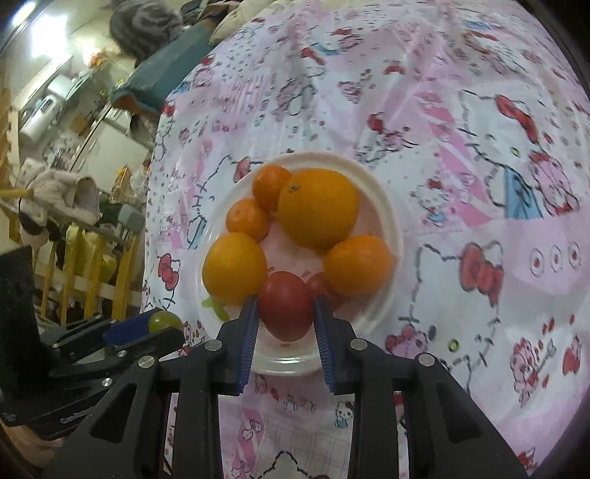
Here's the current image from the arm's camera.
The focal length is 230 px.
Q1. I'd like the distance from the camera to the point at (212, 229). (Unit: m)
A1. About 0.239 m

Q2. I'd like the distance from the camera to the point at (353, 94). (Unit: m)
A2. About 0.221 m

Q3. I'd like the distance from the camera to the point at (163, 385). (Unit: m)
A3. About 0.060 m

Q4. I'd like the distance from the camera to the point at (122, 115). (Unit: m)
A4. About 1.719 m

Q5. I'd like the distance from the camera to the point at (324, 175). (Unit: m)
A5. About 0.158 m

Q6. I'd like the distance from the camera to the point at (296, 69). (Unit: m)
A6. About 0.257 m

